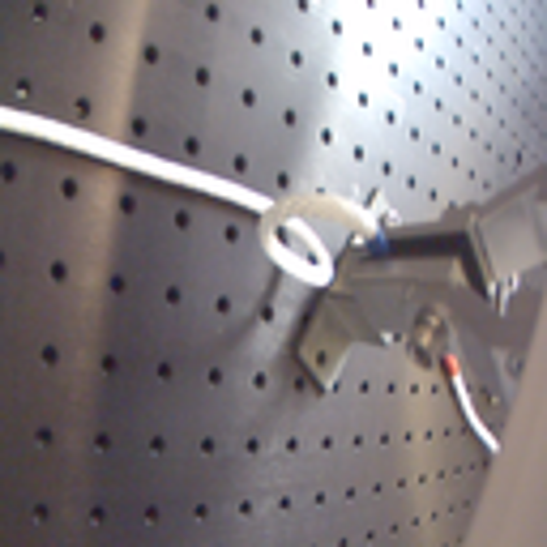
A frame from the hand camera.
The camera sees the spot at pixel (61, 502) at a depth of 0.16 m.
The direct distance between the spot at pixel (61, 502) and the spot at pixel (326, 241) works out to 0.16 m.
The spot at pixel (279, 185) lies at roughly 0.23 m from the camera.
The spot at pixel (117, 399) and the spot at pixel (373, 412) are 0.15 m apart.
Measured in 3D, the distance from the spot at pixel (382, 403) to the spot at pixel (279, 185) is 0.12 m.
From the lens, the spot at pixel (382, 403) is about 0.26 m away.
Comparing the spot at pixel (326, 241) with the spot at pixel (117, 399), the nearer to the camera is the spot at pixel (117, 399).
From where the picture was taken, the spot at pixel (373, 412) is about 0.26 m away.
